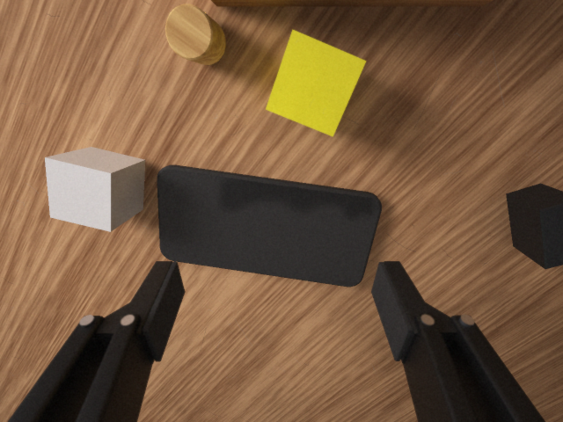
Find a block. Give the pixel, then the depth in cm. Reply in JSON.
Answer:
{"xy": [314, 83], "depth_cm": 13.4}

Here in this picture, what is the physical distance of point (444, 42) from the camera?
0.155 meters

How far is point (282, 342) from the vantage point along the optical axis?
0.794 feet

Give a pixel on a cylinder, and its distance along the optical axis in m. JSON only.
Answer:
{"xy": [194, 35], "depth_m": 0.140}

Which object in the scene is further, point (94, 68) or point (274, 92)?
point (94, 68)

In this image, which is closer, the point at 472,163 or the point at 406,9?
the point at 406,9

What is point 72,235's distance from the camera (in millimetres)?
218

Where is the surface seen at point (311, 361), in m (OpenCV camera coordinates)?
(0.026, 0.131, 0.248)

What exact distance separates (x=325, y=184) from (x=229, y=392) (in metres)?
0.221

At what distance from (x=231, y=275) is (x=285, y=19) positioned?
173 mm

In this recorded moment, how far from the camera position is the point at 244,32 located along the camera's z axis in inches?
6.31

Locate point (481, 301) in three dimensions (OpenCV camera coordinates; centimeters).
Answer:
(14.9, 6.7, 21.2)

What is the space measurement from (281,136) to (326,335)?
164 mm

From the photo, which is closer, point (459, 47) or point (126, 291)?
point (459, 47)

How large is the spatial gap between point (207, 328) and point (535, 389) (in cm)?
28.1

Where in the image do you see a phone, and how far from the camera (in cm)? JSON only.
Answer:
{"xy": [266, 225], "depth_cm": 19.4}

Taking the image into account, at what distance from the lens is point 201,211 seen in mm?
194

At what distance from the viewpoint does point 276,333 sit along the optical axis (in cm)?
23.9

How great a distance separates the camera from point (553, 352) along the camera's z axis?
0.225 m

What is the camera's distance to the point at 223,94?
0.173 m
